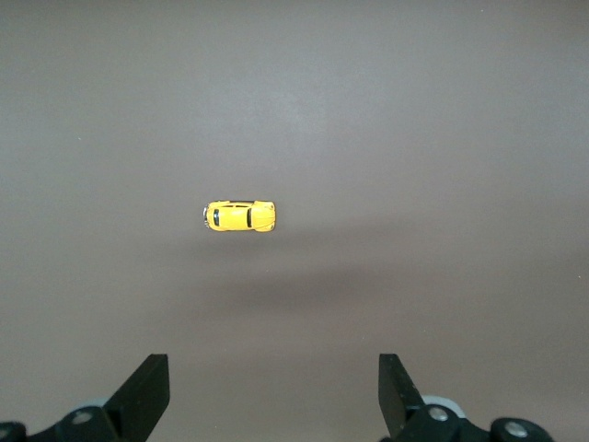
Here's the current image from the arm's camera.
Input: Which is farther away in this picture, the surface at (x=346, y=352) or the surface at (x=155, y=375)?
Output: My answer is the surface at (x=346, y=352).
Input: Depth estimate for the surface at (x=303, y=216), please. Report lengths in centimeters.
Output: Depth: 57.1 centimetres.
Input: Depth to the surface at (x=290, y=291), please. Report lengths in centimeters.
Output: I'd estimate 59.2 centimetres.
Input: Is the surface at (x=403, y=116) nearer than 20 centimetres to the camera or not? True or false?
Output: False
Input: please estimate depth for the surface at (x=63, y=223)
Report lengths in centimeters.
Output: It's about 56.5 centimetres away.
